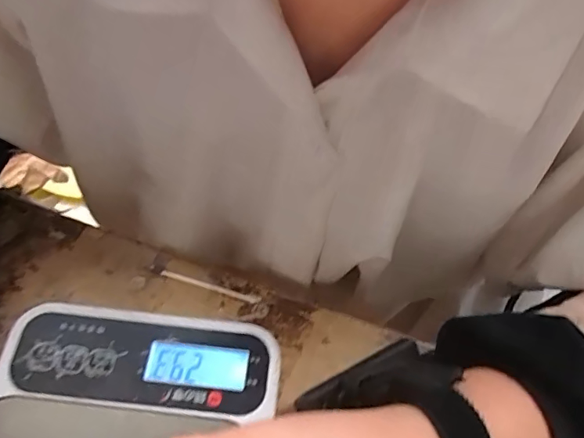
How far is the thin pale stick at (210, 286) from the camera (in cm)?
30.2
